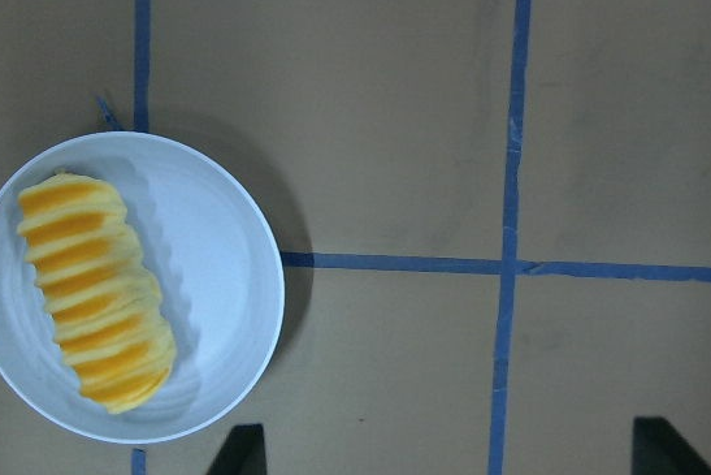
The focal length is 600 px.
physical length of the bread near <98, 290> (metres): 0.15
